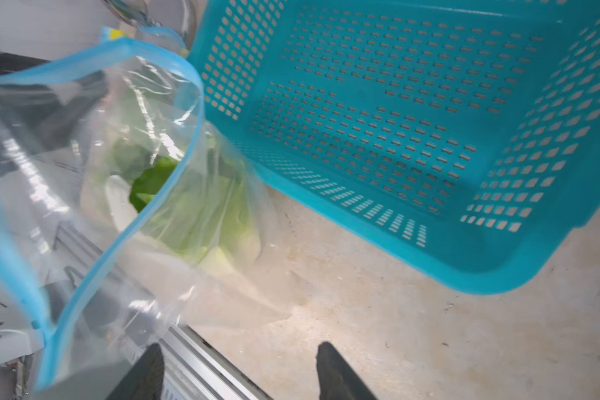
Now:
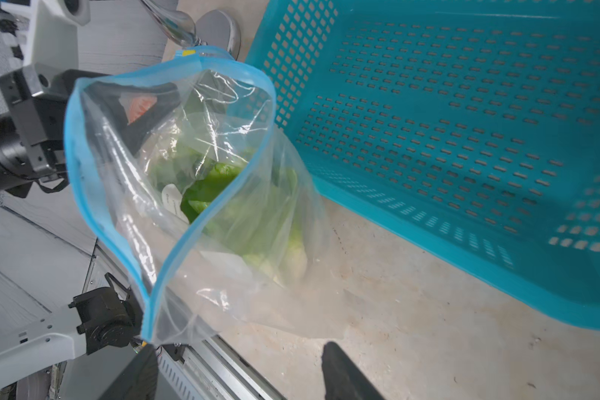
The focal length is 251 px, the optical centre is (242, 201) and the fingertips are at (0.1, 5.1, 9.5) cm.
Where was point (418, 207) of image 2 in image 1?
[356, 191]
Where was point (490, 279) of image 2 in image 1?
[402, 259]
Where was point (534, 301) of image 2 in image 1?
[435, 277]
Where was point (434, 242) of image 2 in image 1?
[359, 226]
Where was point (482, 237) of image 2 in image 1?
[409, 217]
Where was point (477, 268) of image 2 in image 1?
[392, 250]
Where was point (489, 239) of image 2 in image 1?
[415, 219]
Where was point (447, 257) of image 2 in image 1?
[369, 240]
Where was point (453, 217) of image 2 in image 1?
[386, 199]
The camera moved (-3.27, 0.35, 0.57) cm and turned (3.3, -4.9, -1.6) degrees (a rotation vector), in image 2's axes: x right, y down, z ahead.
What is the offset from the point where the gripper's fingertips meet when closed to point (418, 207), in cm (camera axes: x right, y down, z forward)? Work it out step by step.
Match in image 1: (356, 191)
Lens distortion: small
Corrected for the turn = (356, 191) rotated by (-3.3, 4.9, 1.6) degrees = (383, 209)
Disparity in x = 383 - 418 = -35 px
Pixels from centre = 383 - 242 = 141 px
Depth = (focal length × move right - pixels from centre × move ahead) / disparity = (251 × (-3.27) - 141 × 0.57) / (-35) = (-820.77 - 80.37) / (-35) = -901.14 / (-35) = 25.7 cm
Right of the camera = (x - centre x) × depth / focal length = (418 - 242) × 25.7 / 251 = 18.0 cm
Down from the camera = (y - centre y) × depth / focal length = (207 - 201) × 25.7 / 251 = 0.6 cm
From the fingertips = (right, down, depth) - fingertips = (18.0, 0.6, 25.7) - (0.1, 5.1, 9.5) = (17.9, -4.5, 16.2) cm
Between the fingers? no
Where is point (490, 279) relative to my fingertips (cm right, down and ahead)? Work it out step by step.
Match in image 1: (402, 259)
Lens distortion: small
Corrected for the turn = (402, 259) rotated by (-3.3, 4.9, 1.6) degrees = (435, 284)
Disparity in x = 435 - 490 = -55 px
Pixels from centre = 435 - 242 = 193 px
Depth = (focal length × move right - pixels from centre × move ahead) / disparity = (251 × (-3.27) - 193 × 0.57) / (-55) = (-820.77 - 110.01) / (-55) = -930.78 / (-55) = 16.9 cm
Right of the camera ≈ 16.7 cm
Down from the camera ≈ 4.9 cm
From the fingertips = (right, down, depth) - fingertips = (16.7, 4.9, 16.9) - (0.1, 5.1, 9.5) = (16.6, -0.2, 7.4) cm
Between the fingers? no
